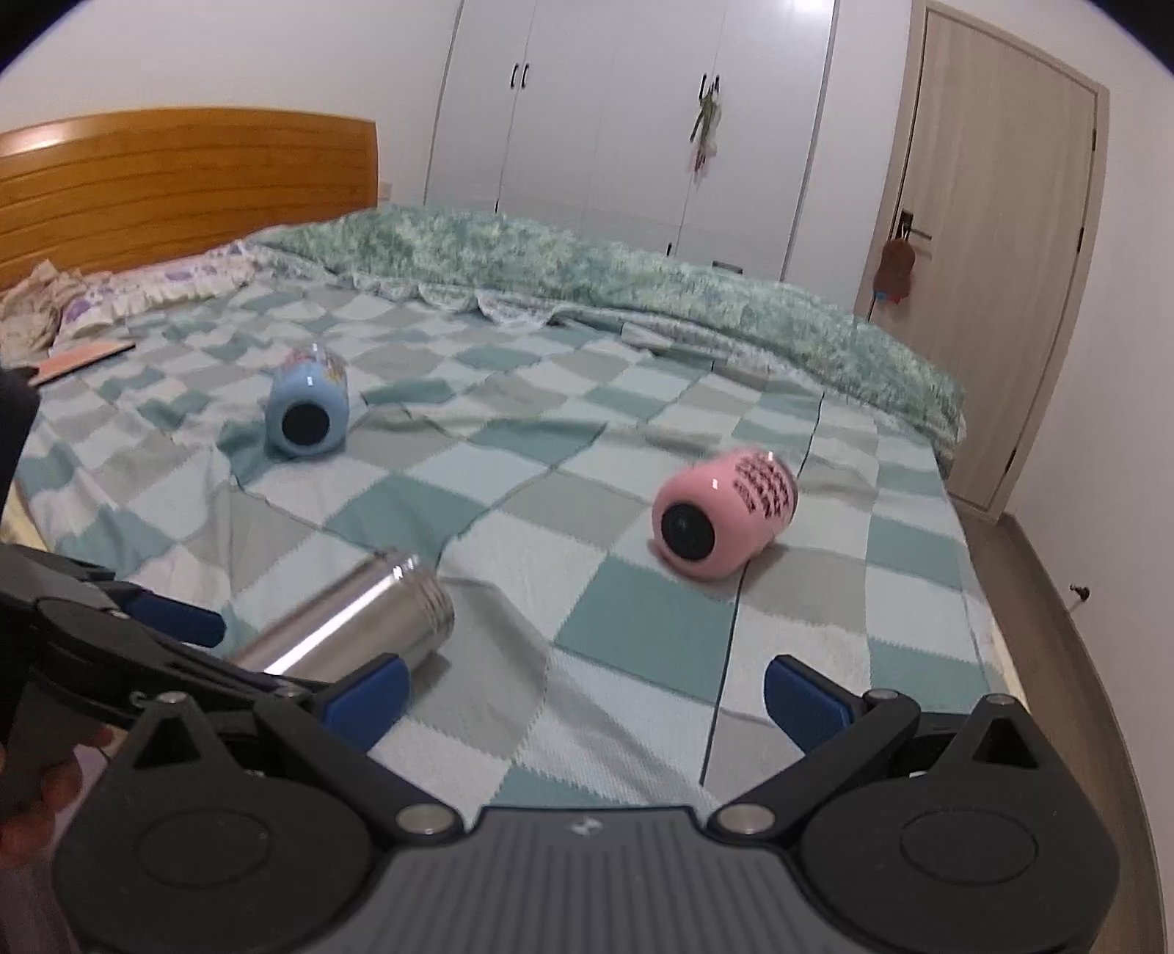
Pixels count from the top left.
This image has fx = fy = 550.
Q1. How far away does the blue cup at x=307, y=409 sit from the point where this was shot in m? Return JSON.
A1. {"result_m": 0.431}

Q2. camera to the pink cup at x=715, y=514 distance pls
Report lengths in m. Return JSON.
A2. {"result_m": 0.368}

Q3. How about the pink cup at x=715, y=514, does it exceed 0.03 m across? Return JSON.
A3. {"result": true}

